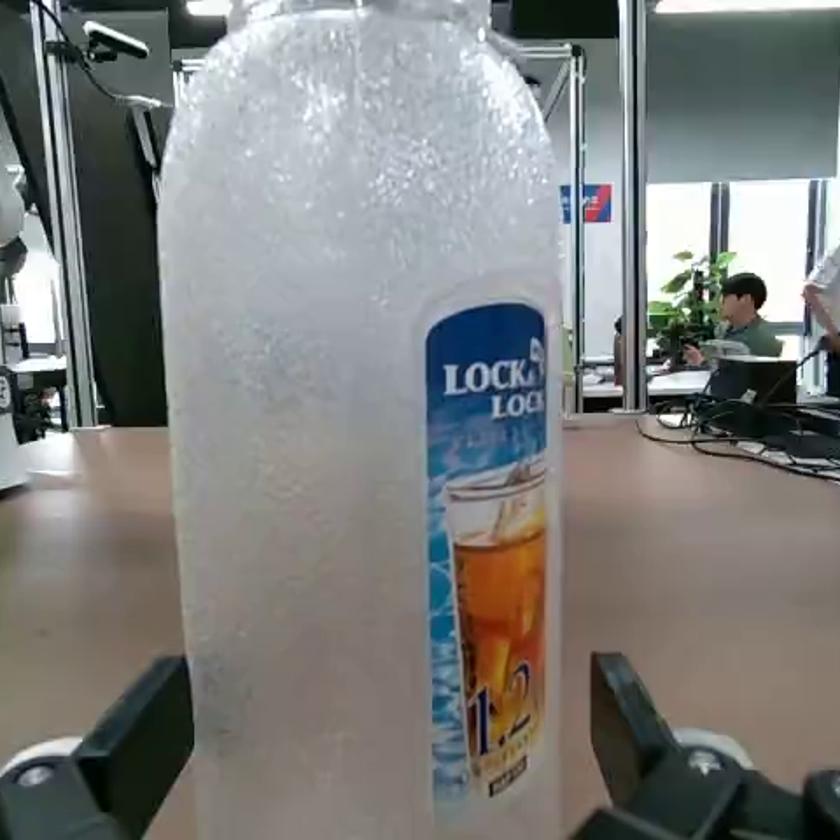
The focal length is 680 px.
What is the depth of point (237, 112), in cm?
11.7
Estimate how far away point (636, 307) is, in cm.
138.0
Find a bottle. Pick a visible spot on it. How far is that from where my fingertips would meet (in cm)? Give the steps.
Where the fingertips would meet: at (397, 660), depth ≈ 15.6 cm
Bottle: at (359, 202), depth ≈ 11.6 cm
Forward = object depth - fingertip depth = 11.6 - 15.6 = -4.0 cm
Right of the fingertips ≈ -0.4 cm
Down from the fingertips ≈ -9.3 cm
Distance = sqrt(forward^2 + right^2 + down^2) = sqrt((-4.0)^2 + (-0.4)^2 + (-9.3)^2) = 10.1 cm
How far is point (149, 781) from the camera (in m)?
0.118
